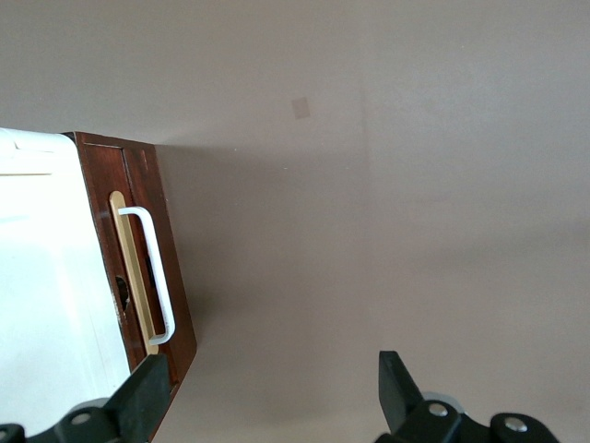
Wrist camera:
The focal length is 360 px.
[INFO] the spot at x=312, y=212 z-depth: 57.7 centimeters
[INFO] est. distance the spot at x=312, y=212 to the spot at x=82, y=17: 44.4 centimeters
[INFO] direct distance the spot at x=543, y=388–the spot at x=150, y=105: 82.5 centimeters
[INFO] the spot at x=547, y=166 range from camera: 57.2 centimeters
[INFO] nearest pick (the spot at x=101, y=417, the spot at x=82, y=17): The spot at x=101, y=417
[INFO] the spot at x=543, y=388 distance to camera: 64.1 centimeters
[INFO] depth of the spot at x=25, y=285: 27.1 centimeters
[INFO] measured distance the spot at x=25, y=285 to the spot at x=101, y=417: 22.6 centimeters
